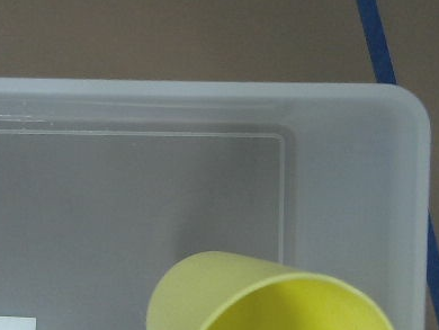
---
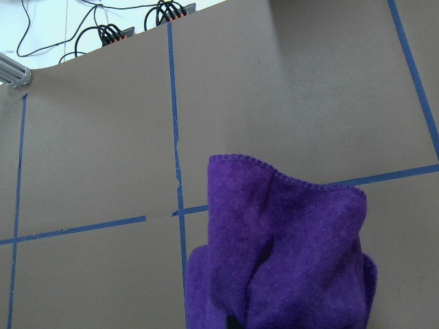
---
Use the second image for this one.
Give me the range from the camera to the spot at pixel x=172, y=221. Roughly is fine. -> 56 cm.
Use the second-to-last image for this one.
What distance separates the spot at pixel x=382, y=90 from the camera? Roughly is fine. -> 17 cm.
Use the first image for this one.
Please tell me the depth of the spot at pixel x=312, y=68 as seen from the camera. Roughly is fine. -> 27 cm.
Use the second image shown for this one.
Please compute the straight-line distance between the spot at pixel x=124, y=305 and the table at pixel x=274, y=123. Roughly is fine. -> 41 cm.
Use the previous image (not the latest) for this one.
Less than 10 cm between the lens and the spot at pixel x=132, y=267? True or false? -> False.
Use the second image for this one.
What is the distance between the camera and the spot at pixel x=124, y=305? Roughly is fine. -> 55 cm.
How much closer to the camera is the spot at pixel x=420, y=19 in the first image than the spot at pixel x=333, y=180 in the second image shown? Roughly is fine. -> 20 cm.
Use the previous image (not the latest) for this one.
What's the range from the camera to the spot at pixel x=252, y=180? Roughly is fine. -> 26 cm.
